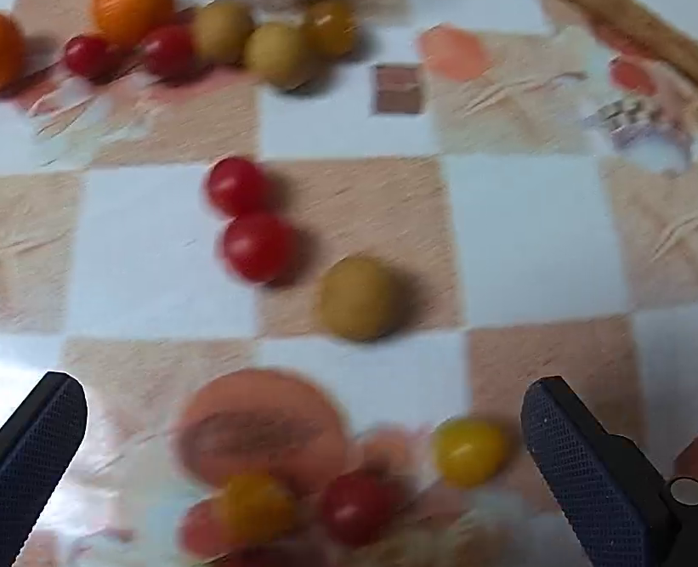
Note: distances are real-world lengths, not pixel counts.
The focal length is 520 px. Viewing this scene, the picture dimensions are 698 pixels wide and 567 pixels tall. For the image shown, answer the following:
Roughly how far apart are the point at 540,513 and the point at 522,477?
0.048 ft

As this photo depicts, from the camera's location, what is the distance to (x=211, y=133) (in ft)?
0.603

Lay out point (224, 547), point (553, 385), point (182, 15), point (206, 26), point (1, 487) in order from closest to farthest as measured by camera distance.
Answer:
point (1, 487), point (553, 385), point (224, 547), point (206, 26), point (182, 15)

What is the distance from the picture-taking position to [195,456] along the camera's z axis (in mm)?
152

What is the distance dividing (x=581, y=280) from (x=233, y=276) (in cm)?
12.2

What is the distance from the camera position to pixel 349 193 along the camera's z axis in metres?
0.180

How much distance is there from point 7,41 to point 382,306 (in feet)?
0.605

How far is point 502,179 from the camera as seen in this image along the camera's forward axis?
0.185 meters

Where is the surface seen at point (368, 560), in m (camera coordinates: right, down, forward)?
(0.008, 0.086, 0.146)

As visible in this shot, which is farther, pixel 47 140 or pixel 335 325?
pixel 47 140

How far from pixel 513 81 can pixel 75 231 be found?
183mm

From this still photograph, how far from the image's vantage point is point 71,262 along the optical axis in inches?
6.53

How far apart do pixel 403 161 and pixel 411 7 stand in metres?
0.082

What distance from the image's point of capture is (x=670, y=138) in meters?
0.197

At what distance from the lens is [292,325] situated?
16.6cm

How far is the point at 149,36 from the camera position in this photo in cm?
17.3

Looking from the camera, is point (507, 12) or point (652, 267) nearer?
point (652, 267)

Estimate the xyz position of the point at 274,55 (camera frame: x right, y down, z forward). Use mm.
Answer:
(-26, -80, 172)

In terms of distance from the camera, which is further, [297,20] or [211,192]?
[297,20]

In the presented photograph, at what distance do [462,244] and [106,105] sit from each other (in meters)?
0.148

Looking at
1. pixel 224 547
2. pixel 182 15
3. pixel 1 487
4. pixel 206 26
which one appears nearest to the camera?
pixel 1 487

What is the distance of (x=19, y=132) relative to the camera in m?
0.180

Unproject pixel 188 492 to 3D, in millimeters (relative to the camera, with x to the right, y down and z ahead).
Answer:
(-48, 66, 148)
